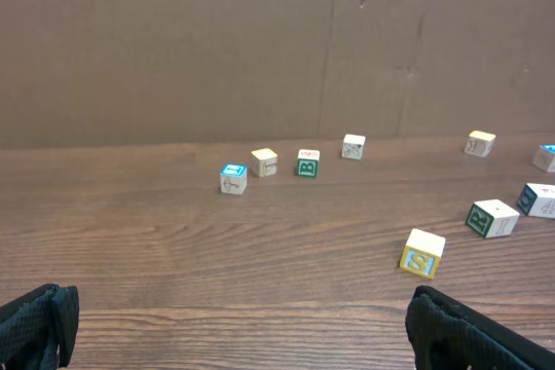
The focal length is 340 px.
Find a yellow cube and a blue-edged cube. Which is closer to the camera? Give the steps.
Yellow cube: pixel (426, 245), depth ≈ 31.5 cm
Blue-edged cube: pixel (538, 199), depth ≈ 38.4 cm
Compare the depths: 31.5 < 38.4
Closer to the camera: yellow cube
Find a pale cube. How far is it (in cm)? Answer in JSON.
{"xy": [480, 140], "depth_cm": 52.6}
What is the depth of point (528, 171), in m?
0.49
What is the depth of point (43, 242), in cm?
38.7
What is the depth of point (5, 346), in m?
0.07
